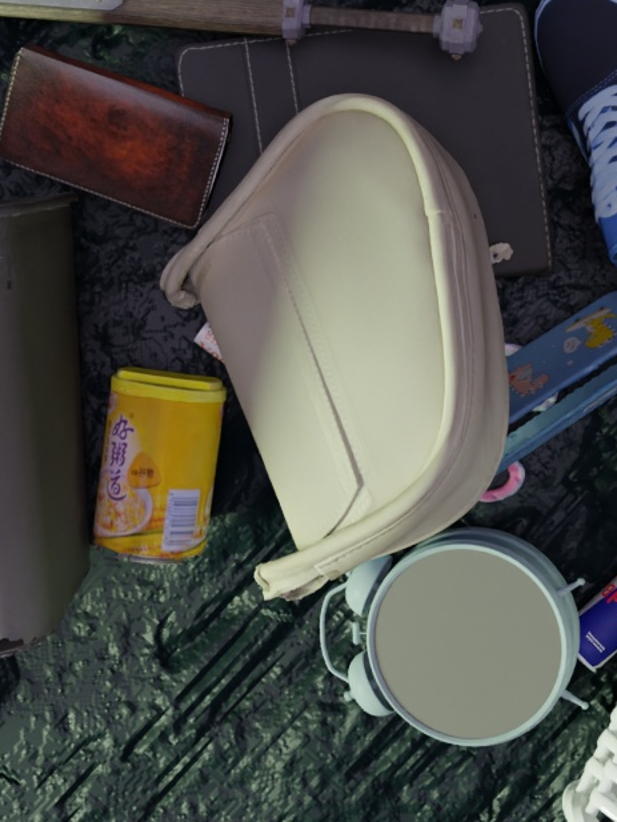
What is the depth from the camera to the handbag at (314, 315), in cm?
66.9
